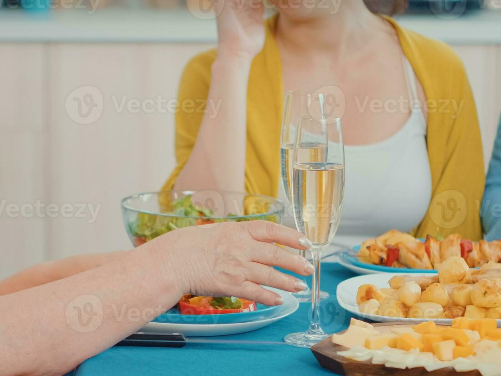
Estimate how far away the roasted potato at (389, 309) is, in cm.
90.7
